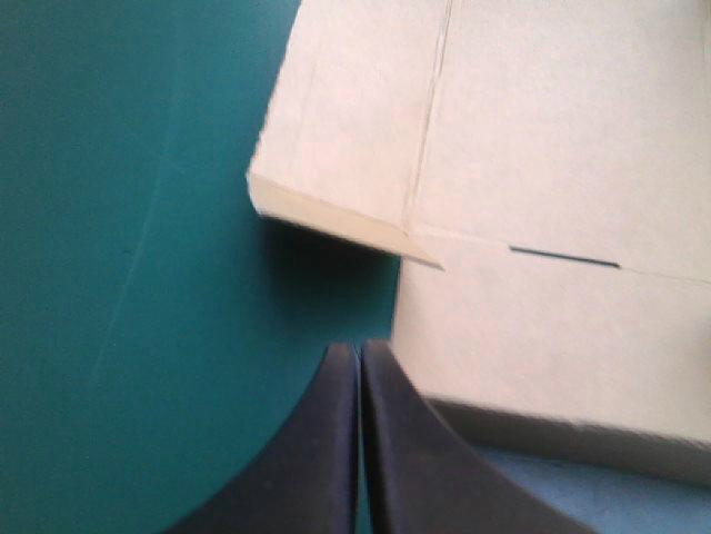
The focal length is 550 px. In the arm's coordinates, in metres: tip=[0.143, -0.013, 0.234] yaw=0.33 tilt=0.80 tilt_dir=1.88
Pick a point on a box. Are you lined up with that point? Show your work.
Box: at (532, 166)
Spot straight below the gripper: (353, 448)
Gap right in the picture ≈ 0.114 m
Gap up in the picture ≈ 0.157 m
Picture right, in the arm's axes = (cos(yaw), sin(yaw)) = (cos(0.33), sin(0.33)) = (0.946, 0.324)
Picture up, in the arm's axes = (-sin(yaw), cos(yaw)) = (-0.324, 0.946)
Move = gap right * picture right + gap up * picture up = 0.114 * (0.946, 0.324) + 0.157 * (-0.324, 0.946) = (0.057, 0.185) m
Target = tip + move = (0.143, -0.013) + (0.057, 0.185) = (0.200, 0.172) m
Distance to move = sqrt(0.057^2 + 0.185^2) = 0.194 m
Lined up (within 0.02 m)? 0.194 >= 0.02, so no
